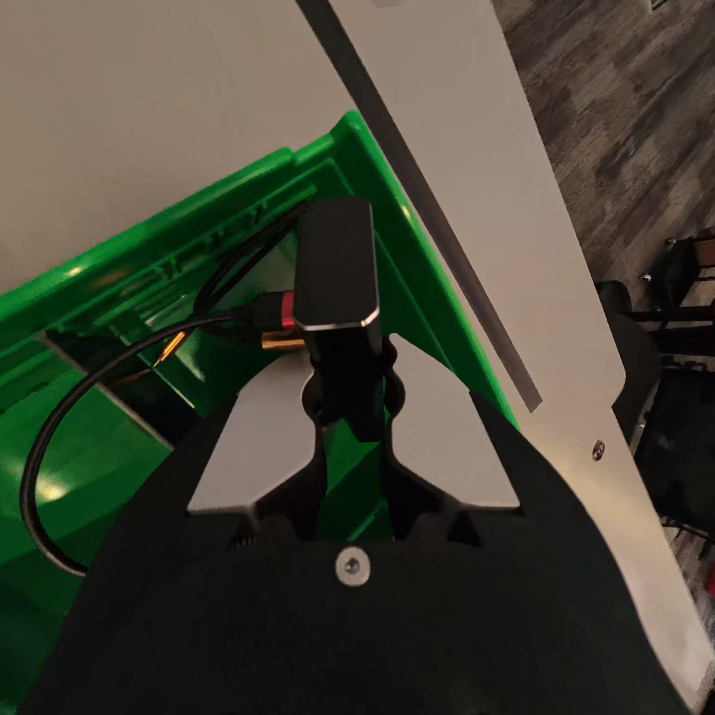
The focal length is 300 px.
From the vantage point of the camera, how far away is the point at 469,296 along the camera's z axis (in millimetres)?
295

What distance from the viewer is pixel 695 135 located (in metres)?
1.863

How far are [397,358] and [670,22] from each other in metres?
2.897

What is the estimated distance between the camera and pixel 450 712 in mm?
37

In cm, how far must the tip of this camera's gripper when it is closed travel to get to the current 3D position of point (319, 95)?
19.4

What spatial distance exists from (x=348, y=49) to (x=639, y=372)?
1.218 m

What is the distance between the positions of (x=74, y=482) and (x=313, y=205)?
211mm

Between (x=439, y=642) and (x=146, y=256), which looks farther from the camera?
(x=146, y=256)

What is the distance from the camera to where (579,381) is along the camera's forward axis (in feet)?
1.279

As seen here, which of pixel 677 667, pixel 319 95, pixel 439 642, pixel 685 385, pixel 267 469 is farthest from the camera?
pixel 685 385

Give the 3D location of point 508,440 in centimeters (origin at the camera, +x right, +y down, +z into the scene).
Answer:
(3.9, 2.2, 7.8)

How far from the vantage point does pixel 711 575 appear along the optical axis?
2.814 m

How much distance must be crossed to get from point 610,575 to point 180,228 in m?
0.147

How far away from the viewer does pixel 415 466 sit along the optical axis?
7.2 centimetres

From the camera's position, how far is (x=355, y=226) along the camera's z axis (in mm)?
93

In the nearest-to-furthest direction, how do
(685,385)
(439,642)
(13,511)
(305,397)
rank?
(439,642) < (305,397) < (13,511) < (685,385)

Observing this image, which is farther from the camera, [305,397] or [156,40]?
[156,40]

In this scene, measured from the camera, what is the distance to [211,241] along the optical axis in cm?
13.3

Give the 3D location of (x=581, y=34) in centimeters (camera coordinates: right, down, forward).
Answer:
(100.3, -144.6, 134.1)

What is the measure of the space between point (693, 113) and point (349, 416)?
3.060 meters

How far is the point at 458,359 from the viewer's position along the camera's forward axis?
0.184m

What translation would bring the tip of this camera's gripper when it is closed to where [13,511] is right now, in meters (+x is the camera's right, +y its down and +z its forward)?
(-0.190, 0.092, 0.021)

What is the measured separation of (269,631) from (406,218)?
14.8 cm

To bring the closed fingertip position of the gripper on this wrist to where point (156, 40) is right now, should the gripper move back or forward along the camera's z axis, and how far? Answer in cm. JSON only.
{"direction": "forward", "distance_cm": 2.7}

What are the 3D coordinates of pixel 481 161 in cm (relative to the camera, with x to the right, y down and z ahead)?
(11.7, -18.4, 28.2)

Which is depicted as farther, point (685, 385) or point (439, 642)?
point (685, 385)

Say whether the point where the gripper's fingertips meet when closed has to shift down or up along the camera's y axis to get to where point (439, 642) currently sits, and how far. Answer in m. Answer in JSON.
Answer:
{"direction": "down", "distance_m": 0.047}
